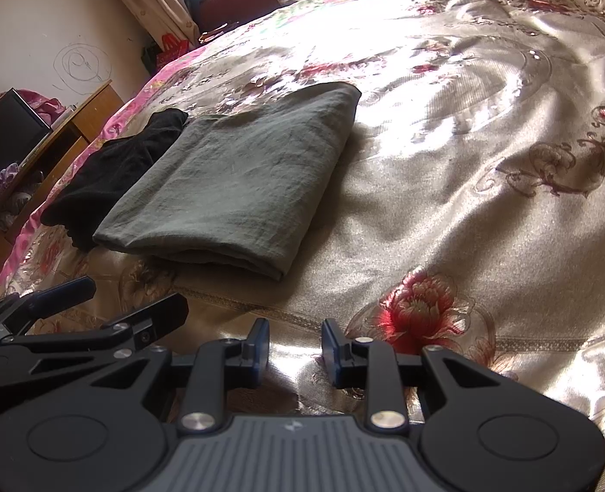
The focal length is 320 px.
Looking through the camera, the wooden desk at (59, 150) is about 1231 millimeters away.
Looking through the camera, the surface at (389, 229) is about 207 millimeters away.
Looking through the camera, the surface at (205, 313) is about 195 millimeters away.
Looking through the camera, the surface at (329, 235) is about 220 millimeters away.
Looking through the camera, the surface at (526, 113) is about 211 millimeters away.
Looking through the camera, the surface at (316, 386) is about 148 millimeters away.
